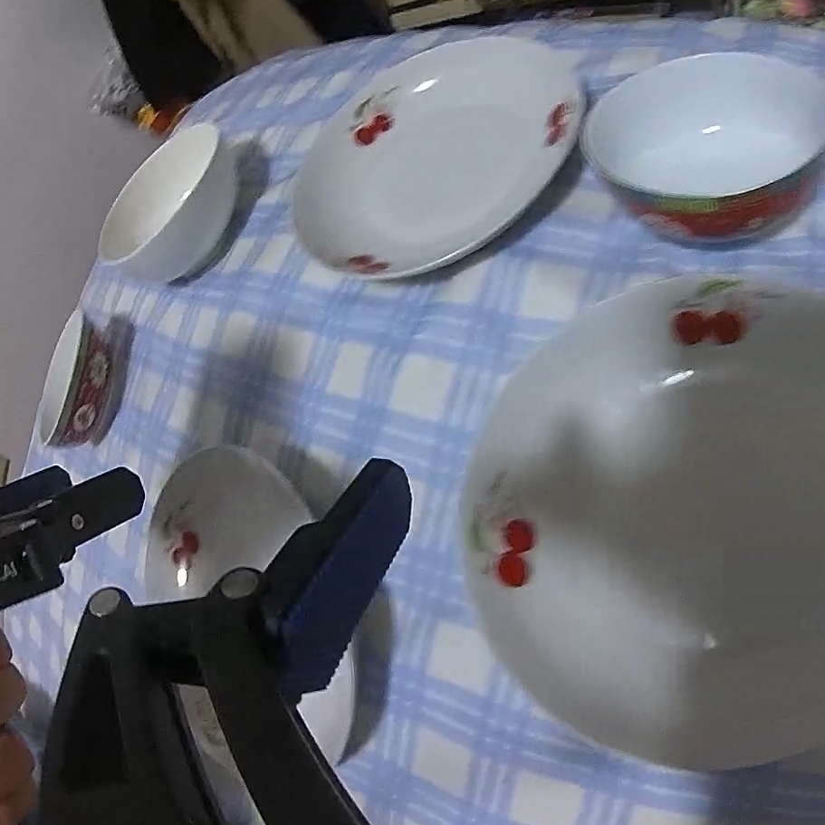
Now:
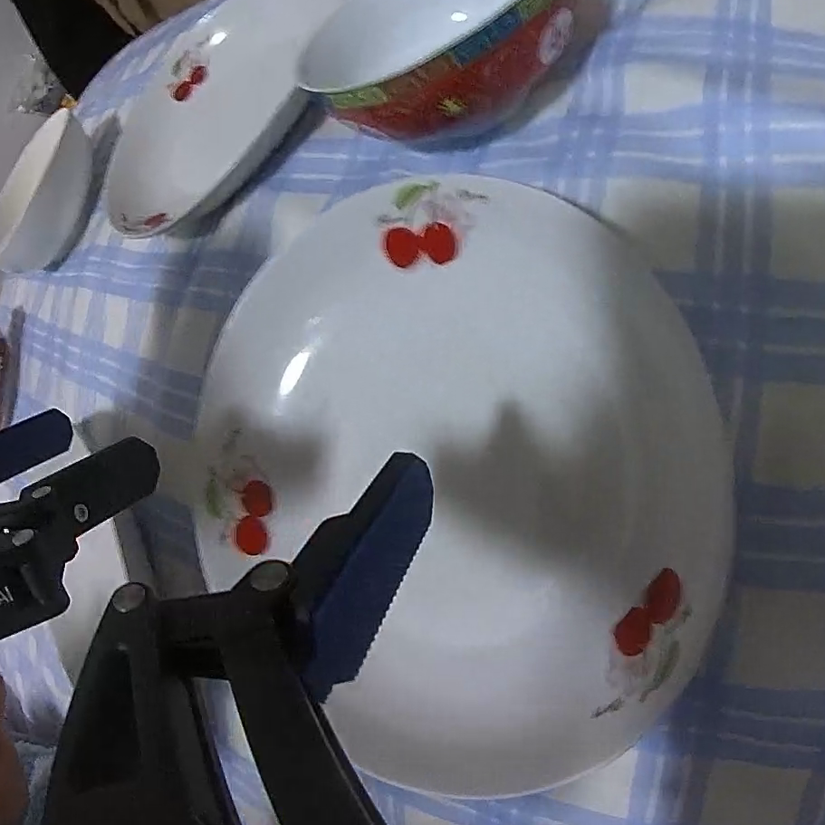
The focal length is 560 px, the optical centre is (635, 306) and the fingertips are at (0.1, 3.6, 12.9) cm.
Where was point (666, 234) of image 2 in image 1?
out of view
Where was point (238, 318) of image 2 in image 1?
[516, 376]
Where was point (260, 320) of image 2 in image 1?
[543, 380]
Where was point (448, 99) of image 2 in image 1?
[756, 218]
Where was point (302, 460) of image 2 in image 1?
[572, 503]
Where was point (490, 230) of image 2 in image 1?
[778, 323]
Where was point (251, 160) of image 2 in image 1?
[507, 227]
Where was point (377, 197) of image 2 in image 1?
[681, 286]
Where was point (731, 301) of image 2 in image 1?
out of view
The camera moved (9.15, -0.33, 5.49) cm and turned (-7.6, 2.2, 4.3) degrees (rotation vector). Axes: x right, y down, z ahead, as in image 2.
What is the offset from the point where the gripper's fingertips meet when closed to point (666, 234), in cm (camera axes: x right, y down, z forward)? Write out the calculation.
In image 1: out of view, so can't triangulate
Depth ≈ 16.4 cm
Right of the camera = (x - centre x) · depth / focal length = (666 - 635) · 16.4 / 560 = 0.9 cm
Down from the camera = (y - centre y) · depth / focal length = (234 - 306) · 16.4 / 560 = -2.1 cm
Offset = (right, down, depth) - fingertips = (0.9, -2.1, 16.4) - (0.1, 3.6, 12.9) = (0.8, -5.7, 3.5) cm
Between the fingers? no
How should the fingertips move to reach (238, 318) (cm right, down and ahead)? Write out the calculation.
In image 1: (516, 376)
Lens distortion: too large to triangulate
Depth ≈ 16.6 cm
Right of the camera ≈ -14.4 cm
Down from the camera ≈ 0.4 cm
Offset = (right, down, depth) - fingertips = (-14.4, 0.4, 16.6) - (0.1, 3.6, 12.9) = (-14.5, -3.2, 3.7) cm
Between the fingers? no
